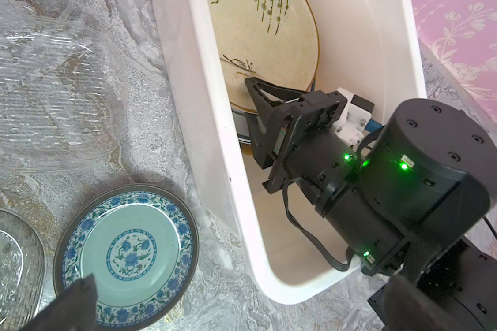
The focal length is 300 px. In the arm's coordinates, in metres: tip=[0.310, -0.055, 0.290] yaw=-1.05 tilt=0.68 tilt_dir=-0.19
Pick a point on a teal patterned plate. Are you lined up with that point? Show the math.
Teal patterned plate: pixel (126, 259)
Where the gripper would land if lowered straight down: (122, 178)
Gap right in the picture: about 0.005 m
Gap up in the picture: about -0.086 m
Picture right, in the arm's axes = (cos(yaw), sin(yaw)) = (cos(-1.05), sin(-1.05)) = (0.498, -0.867)
Picture up, in the arm's axes = (-sin(yaw), cos(yaw)) = (0.867, 0.498)
Move = gap right * picture right + gap up * picture up = 0.005 * (0.498, -0.867) + (-0.086) * (0.867, 0.498) = (-0.072, -0.047) m
Goal = tip + move = (0.310, -0.055) + (-0.072, -0.047) = (0.238, -0.102) m
Distance to move = sqrt((-0.072)^2 + (-0.047)^2) = 0.086 m
Lined up (within 0.02 m)? 0.086 >= 0.02, so no
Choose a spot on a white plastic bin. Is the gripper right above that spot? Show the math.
White plastic bin: pixel (209, 93)
Where the gripper would land if lowered straight down: (122, 178)
Gap right in the picture: about 0.034 m
Gap up in the picture: about 0.073 m
Picture right, in the arm's axes = (cos(yaw), sin(yaw)) = (cos(-1.05), sin(-1.05)) = (0.498, -0.867)
Picture up, in the arm's axes = (-sin(yaw), cos(yaw)) = (0.867, 0.498)
Move = gap right * picture right + gap up * picture up = 0.034 * (0.498, -0.867) + 0.073 * (0.867, 0.498) = (0.080, 0.007) m
Goal = tip + move = (0.310, -0.055) + (0.080, 0.007) = (0.390, -0.048) m
Distance to move = sqrt(0.080^2 + 0.007^2) = 0.080 m
Lined up (within 0.02 m)? 0.080 >= 0.02, so no
